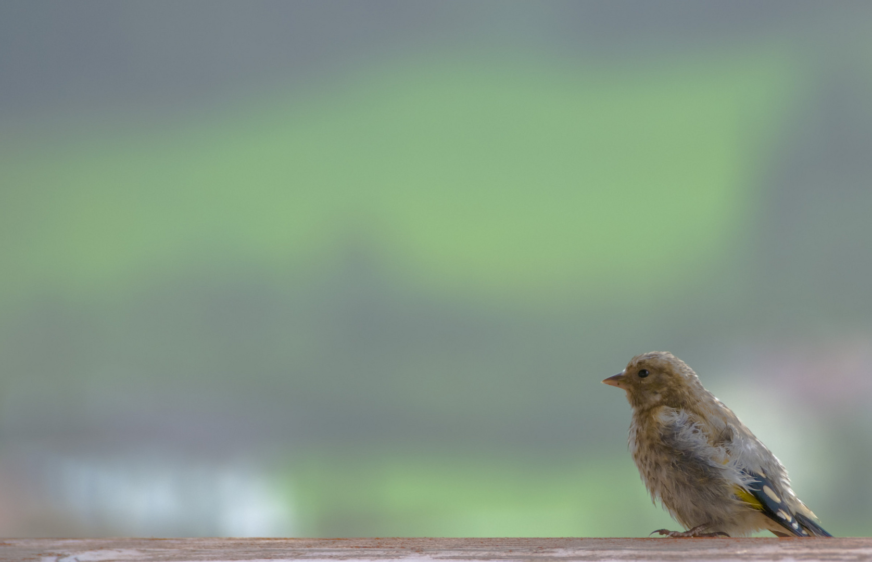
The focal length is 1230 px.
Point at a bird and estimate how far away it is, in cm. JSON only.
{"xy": [705, 457], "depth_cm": 50.0}
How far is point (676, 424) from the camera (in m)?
0.517
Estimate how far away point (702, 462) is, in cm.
50.0
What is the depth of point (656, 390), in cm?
54.4
